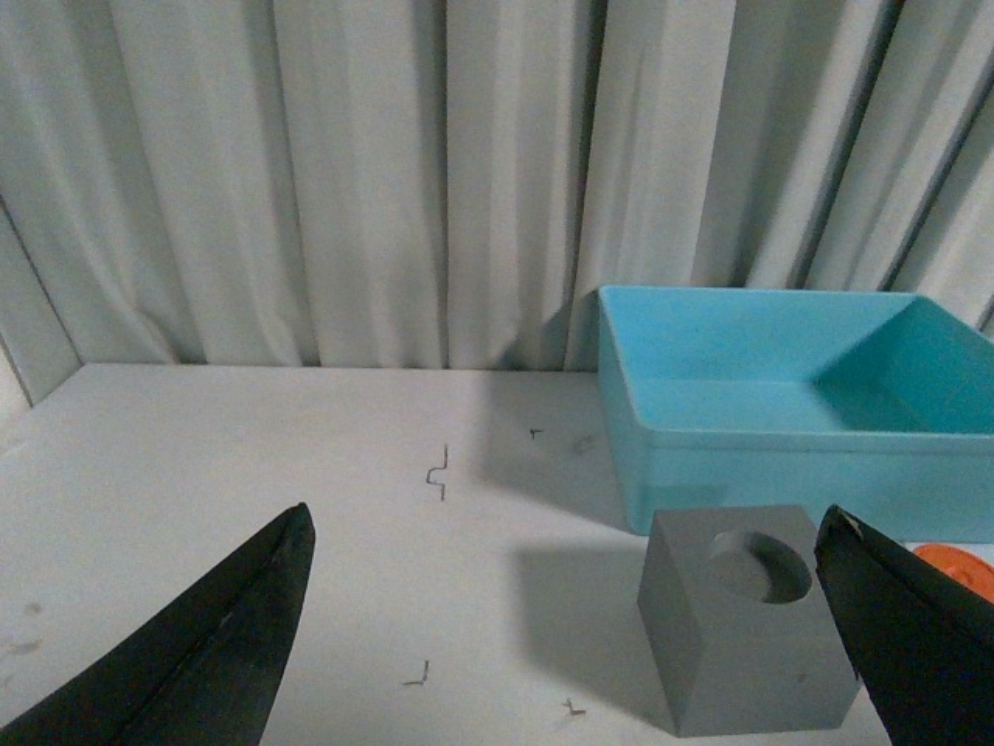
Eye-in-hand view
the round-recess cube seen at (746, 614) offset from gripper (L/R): Right: 11 cm
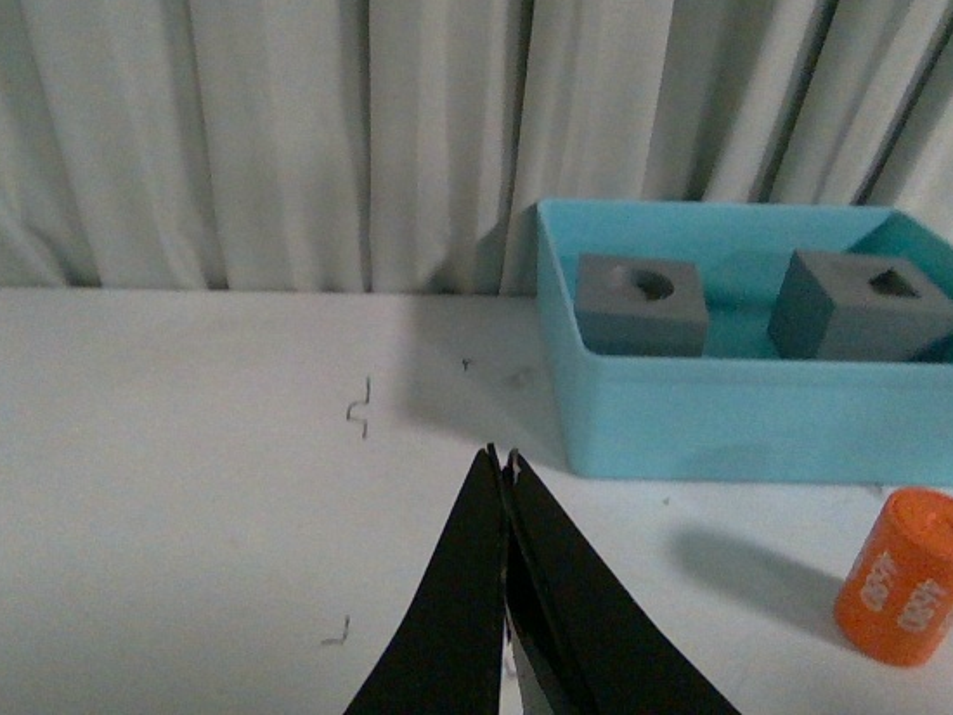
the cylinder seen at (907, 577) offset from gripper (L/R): Right: 22 cm
